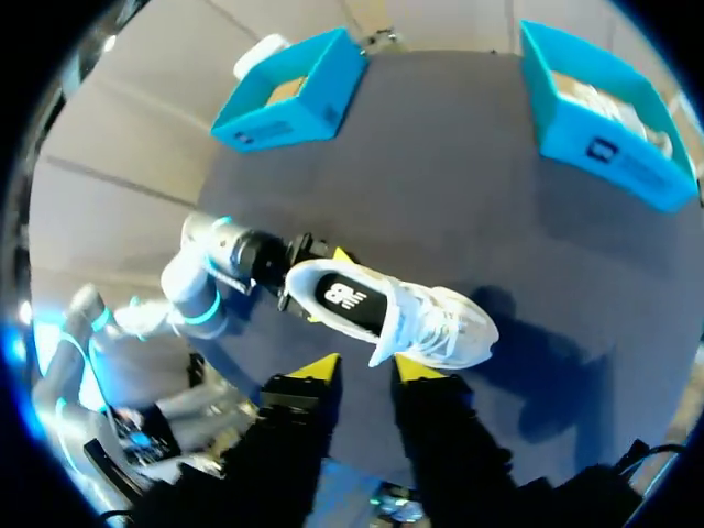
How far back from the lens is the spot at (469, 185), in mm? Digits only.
325
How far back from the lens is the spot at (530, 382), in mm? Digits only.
254
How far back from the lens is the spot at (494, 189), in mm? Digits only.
308
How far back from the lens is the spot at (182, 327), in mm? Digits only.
350
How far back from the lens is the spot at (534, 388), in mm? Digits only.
249
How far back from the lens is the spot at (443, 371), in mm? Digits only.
299
